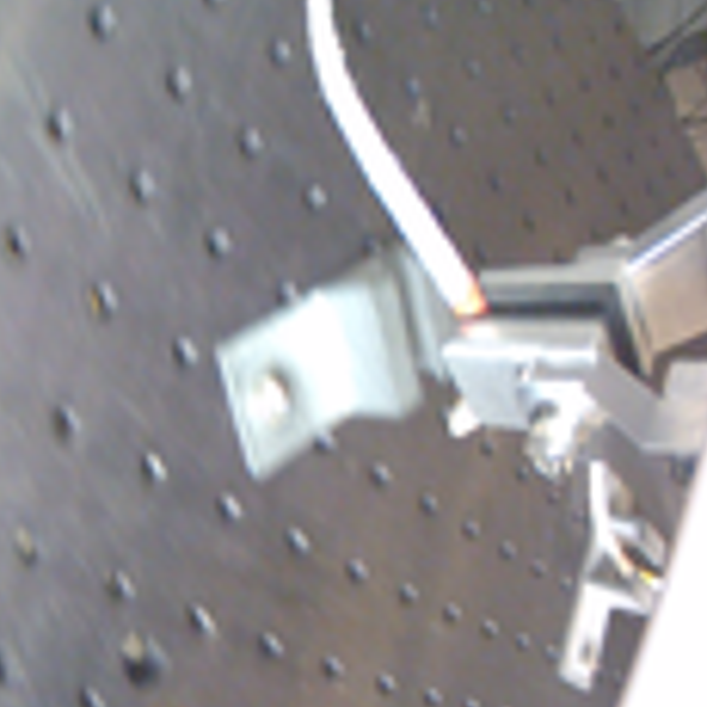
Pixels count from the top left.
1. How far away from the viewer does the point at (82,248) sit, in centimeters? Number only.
15.1
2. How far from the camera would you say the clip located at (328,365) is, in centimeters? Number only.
19.4
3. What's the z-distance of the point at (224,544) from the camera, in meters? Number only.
0.175
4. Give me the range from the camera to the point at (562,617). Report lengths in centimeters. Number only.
28.2
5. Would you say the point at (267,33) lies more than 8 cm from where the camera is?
yep
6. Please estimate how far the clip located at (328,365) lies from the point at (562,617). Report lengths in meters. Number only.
0.164
